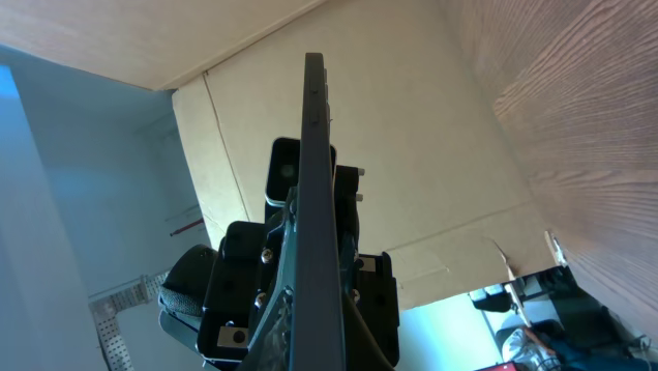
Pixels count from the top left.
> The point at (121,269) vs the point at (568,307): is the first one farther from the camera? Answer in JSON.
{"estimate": false}
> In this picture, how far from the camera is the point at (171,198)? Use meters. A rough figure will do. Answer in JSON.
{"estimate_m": 2.9}
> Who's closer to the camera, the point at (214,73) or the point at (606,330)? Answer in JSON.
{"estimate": "point at (214,73)"}
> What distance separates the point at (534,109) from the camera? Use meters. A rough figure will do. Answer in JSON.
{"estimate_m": 0.5}
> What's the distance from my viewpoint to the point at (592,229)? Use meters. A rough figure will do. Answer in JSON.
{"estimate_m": 0.5}
